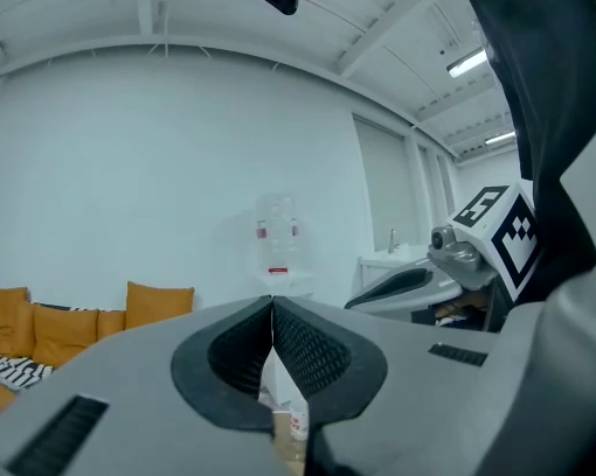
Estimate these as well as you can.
Is point (x=355, y=201) more than 3 metres from where the picture was taken? Answer: No.
farther from camera: point (x=330, y=286) or point (x=145, y=121)? Answer: Point (x=330, y=286).
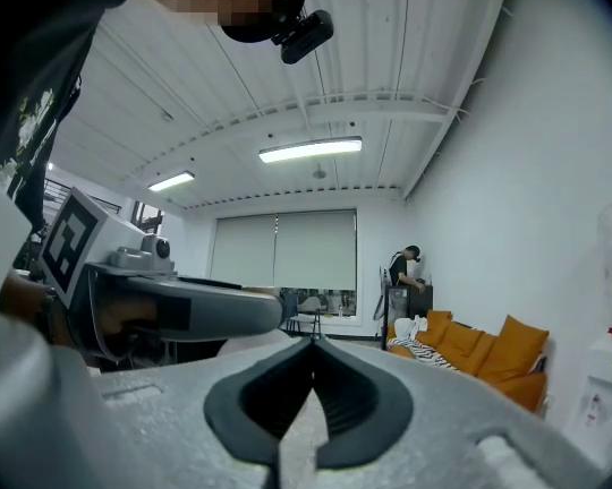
Is point (x=367, y=301) more than 5.6 metres from where the picture was taken? Answer: No.
farther from camera: point (x=184, y=267) or point (x=400, y=351)? Answer: Point (x=184, y=267).
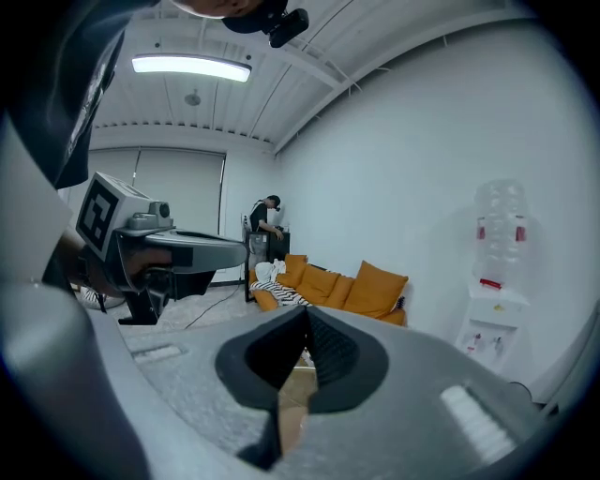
Is point (x=311, y=230) more than 3 metres from where the picture was taken? Answer: No.
farther from camera: point (x=277, y=264) or point (x=318, y=210)? Answer: Point (x=277, y=264).
